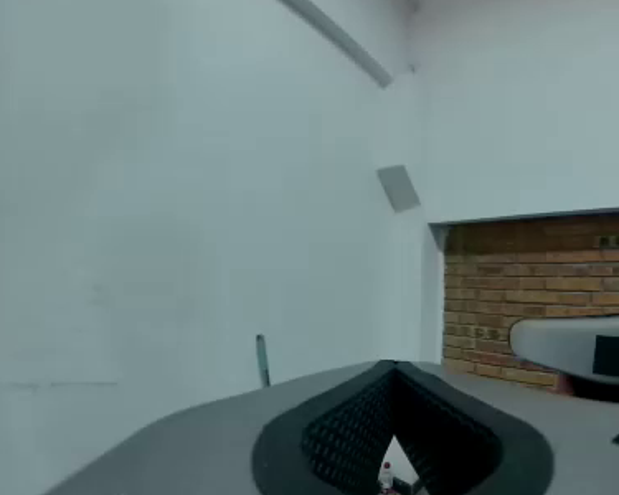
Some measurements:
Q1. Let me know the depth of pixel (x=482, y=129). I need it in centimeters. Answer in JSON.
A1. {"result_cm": 77.8}

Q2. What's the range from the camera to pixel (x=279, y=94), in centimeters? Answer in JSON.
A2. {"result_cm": 70.6}

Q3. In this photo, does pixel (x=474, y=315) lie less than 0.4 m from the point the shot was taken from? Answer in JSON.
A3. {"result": false}

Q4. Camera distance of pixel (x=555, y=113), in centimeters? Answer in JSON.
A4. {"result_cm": 55.4}

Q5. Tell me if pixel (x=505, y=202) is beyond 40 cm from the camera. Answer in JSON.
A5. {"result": true}

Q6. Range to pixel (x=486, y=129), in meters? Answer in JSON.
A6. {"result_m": 0.767}

